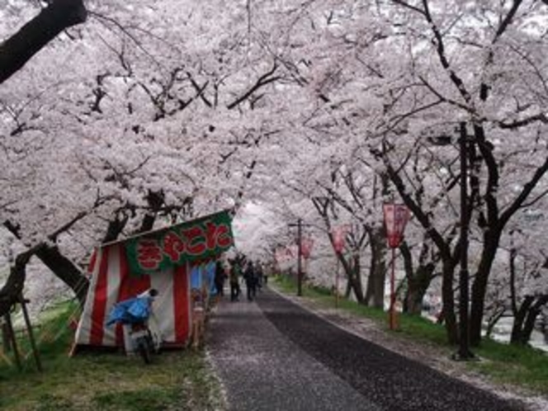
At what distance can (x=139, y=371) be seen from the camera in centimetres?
1100

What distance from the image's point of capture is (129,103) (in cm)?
1909

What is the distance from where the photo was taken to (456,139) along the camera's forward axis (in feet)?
45.5

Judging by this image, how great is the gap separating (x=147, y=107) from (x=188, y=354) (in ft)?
28.3

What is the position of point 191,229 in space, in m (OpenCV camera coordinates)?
(-1.84, 0.53, 13.70)

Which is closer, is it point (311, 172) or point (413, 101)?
point (413, 101)

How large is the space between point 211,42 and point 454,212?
387 inches

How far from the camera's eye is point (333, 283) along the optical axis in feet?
167

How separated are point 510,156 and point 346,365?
24.6 feet

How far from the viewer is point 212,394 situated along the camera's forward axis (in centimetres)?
898

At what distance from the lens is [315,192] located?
30422 mm

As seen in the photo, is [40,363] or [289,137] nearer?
[40,363]

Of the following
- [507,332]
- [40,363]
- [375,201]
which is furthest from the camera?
[507,332]

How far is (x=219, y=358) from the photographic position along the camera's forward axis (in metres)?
12.3

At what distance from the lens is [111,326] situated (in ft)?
43.0

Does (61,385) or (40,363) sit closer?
(61,385)

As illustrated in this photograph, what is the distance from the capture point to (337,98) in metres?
15.8

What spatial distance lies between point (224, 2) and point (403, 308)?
723 inches

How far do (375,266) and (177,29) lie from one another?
1450cm

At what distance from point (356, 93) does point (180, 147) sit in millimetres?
5610

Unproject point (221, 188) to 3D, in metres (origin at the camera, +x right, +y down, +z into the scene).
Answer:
(-1.61, -0.52, 18.80)

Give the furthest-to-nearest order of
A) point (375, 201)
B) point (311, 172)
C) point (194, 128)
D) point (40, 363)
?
point (375, 201)
point (311, 172)
point (194, 128)
point (40, 363)

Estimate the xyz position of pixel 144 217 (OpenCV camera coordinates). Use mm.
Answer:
(-3691, 342, 17500)
